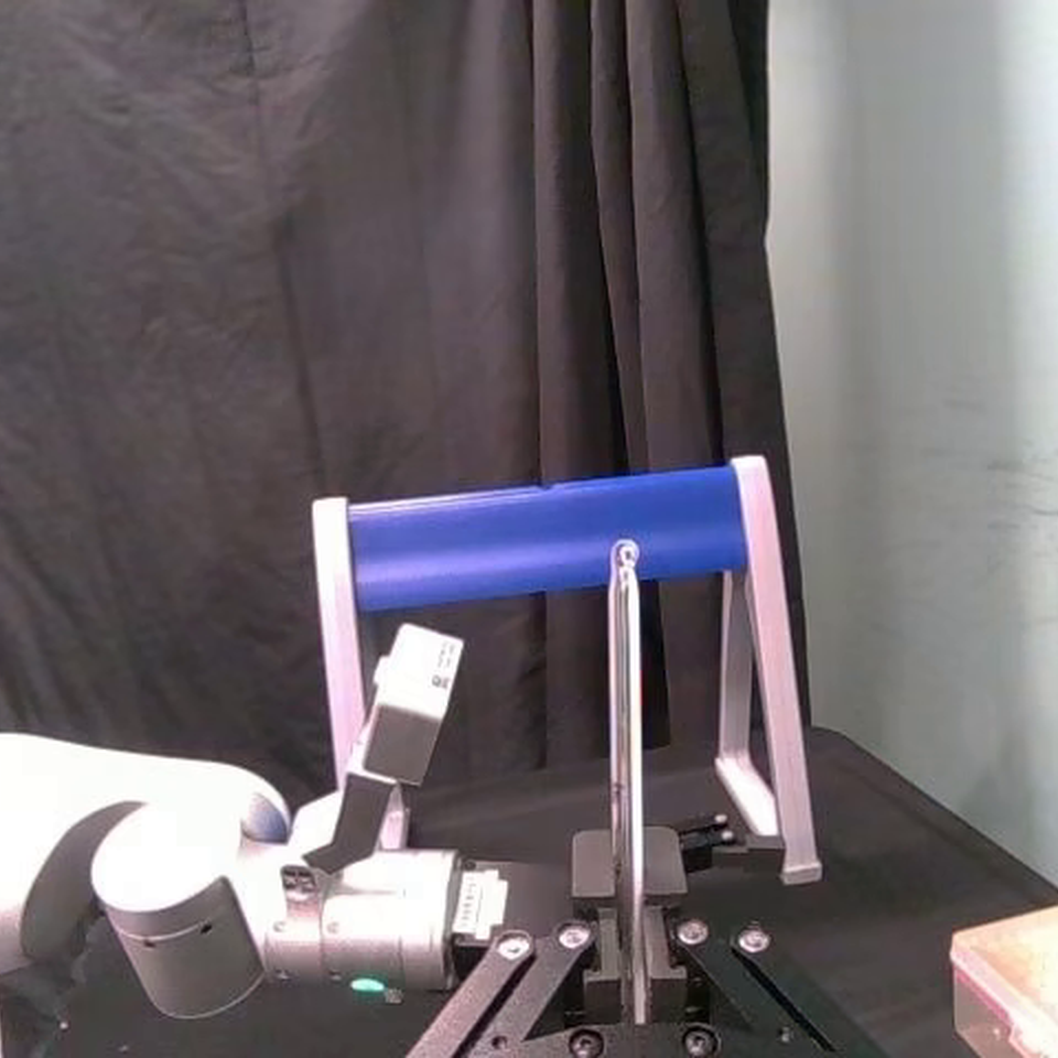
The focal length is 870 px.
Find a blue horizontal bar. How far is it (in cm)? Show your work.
Pixel: (512, 541)
Endpoints: (354, 559), (742, 516)
Size in the image = sqrt((742 - 354)**2 + (559 - 516)**2) = 390 px
Actual size ~ 25.6 cm
Distance = focal length * actual size / size in the image = 870 * 25.6 / 390 = 57.1 cm
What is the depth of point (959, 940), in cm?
43.1
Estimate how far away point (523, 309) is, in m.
1.123
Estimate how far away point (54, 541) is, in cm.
133.5
